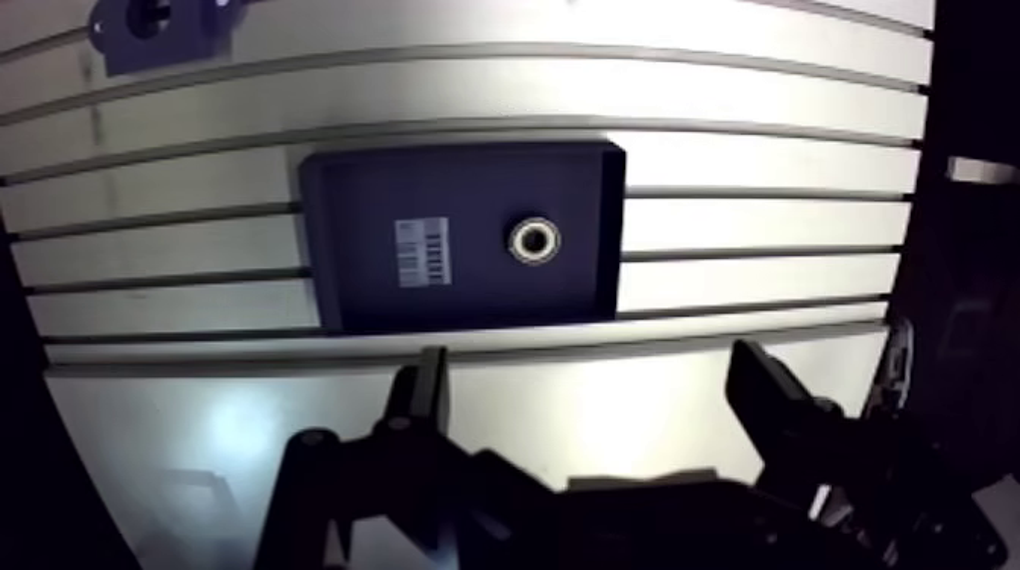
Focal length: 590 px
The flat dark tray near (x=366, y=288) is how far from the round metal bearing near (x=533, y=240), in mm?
roughly 123 millimeters

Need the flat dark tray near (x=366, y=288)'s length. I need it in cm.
roughly 21.0 centimeters

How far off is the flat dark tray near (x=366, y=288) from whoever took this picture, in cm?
roughly 41.2 centimeters

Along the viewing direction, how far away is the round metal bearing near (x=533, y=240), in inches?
roughly 15.9 inches

